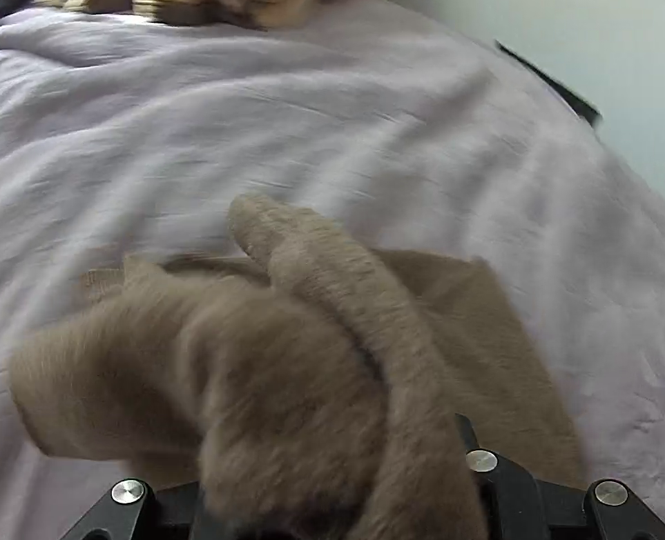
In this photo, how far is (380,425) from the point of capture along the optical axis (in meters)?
0.073

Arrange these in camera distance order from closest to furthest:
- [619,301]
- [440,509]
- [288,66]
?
[440,509] < [619,301] < [288,66]

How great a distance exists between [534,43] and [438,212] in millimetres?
1118

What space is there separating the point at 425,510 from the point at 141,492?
5.6cm

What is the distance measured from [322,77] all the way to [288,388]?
0.355m

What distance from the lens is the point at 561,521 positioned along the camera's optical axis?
2.47 inches

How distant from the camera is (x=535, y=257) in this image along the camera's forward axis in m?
0.292

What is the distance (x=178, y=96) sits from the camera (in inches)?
13.19

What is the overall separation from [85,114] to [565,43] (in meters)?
1.213

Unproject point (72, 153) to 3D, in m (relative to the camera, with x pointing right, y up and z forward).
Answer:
(-0.211, 0.093, 0.290)

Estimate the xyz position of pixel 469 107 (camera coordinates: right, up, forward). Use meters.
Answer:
(0.135, 0.164, 0.390)

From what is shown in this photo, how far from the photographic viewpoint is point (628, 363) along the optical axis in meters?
0.241

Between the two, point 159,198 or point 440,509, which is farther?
point 159,198

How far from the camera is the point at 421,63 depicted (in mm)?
426

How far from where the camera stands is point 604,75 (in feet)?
3.011

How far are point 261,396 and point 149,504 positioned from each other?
3.5 cm

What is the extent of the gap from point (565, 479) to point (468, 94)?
1.190 ft

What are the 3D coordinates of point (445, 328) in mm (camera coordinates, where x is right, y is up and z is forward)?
(69, -36, 254)

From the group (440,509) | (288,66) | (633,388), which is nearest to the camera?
(440,509)

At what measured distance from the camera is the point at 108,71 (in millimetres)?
358

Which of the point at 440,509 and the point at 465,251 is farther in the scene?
the point at 465,251

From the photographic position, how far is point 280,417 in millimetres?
73

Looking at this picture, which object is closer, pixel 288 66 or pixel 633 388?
pixel 633 388
